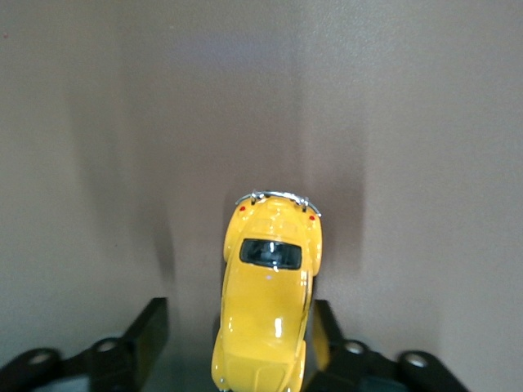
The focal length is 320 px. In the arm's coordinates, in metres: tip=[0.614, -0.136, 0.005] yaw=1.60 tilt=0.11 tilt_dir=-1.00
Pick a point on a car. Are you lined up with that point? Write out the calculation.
Car: at (265, 319)
Where the gripper would land: (242, 312)
Gap right in the image ~ 0.014 m
Gap up in the image ~ 0.013 m (measured in the arm's xy plane; from this camera angle, the point appears below the landing spot)
Image right, in the arm's axes = (cos(yaw), sin(yaw)) = (cos(1.60), sin(1.60)) = (-0.029, 1.000)
Image up, in the arm's axes = (-sin(yaw), cos(yaw)) = (-1.000, -0.029)
Move = gap right * image right + gap up * image up = 0.014 * (-0.029, 1.000) + 0.013 * (-1.000, -0.029) = (-0.013, 0.014) m
Target = tip + move = (0.614, -0.136) + (-0.013, 0.014) = (0.601, -0.122) m
Length of the move = sqrt((-0.013)**2 + 0.014**2) = 0.019 m
Lined up (within 0.02 m)? 0.019 < 0.02, so yes
